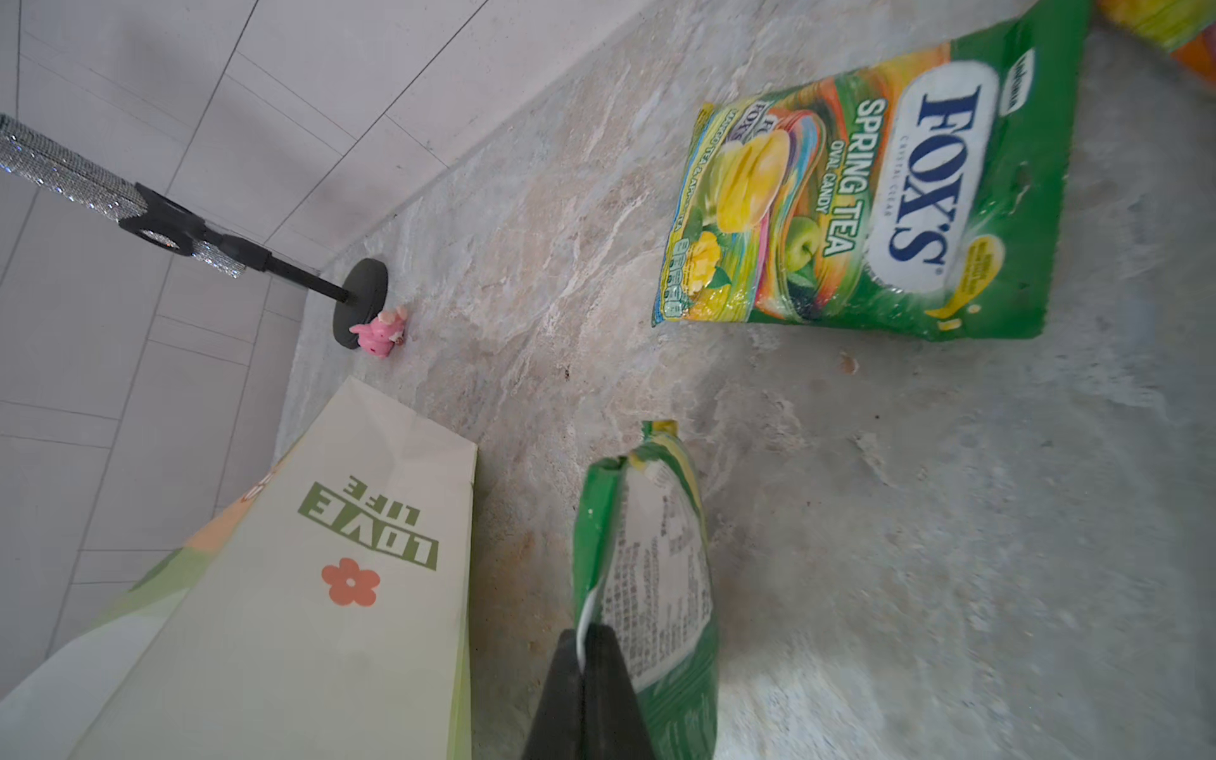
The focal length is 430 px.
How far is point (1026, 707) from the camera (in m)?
0.145
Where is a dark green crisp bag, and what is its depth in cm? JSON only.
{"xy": [871, 196], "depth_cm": 18.8}
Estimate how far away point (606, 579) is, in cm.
11.0
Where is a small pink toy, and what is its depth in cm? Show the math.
Location: (382, 334)
Endpoints: (360, 345), (404, 323)
Apparent size = √((404 − 360)² + (345 − 323)²) = 49 px
True size ≈ 5.6 cm
Depth = focal length × true size / apparent size = 430 × 5.6 / 49 = 49.1 cm
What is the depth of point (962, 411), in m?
0.173
